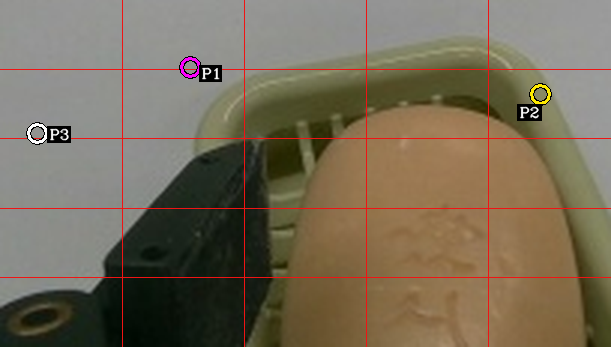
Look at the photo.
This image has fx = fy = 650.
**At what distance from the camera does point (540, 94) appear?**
About 14.9cm.

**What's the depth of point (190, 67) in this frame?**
About 20.4cm.

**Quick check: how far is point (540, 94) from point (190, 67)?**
About 10.7cm.

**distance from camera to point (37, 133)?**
About 19.7cm.

